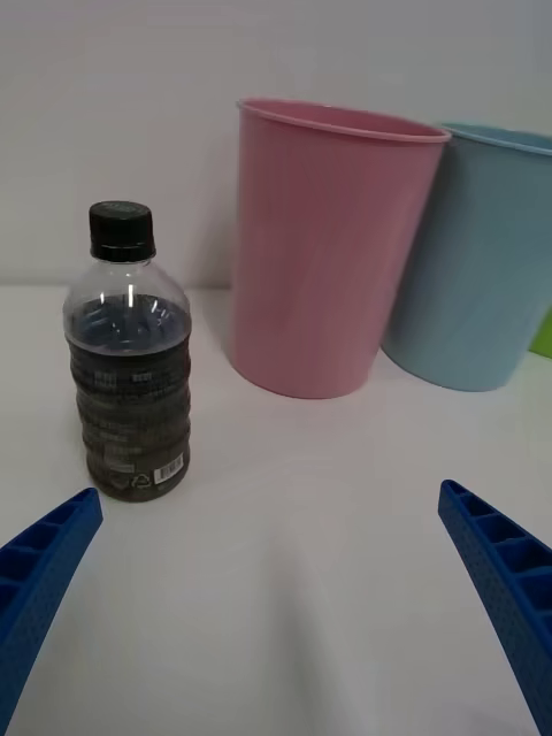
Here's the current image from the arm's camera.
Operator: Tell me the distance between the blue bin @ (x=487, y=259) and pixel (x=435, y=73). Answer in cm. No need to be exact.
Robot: 23
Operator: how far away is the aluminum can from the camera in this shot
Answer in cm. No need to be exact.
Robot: Aluminum can not found.
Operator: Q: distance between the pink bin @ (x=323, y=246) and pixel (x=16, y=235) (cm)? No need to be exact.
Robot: 37
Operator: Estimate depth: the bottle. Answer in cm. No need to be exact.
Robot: 23
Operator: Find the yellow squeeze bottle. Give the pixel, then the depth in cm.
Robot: Can't see any yellow squeeze bottle.
